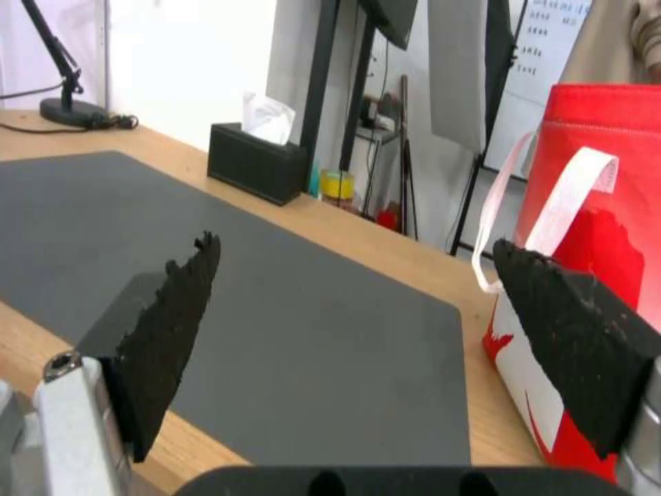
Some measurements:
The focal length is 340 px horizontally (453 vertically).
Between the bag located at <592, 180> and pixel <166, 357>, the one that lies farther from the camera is the bag located at <592, 180>.
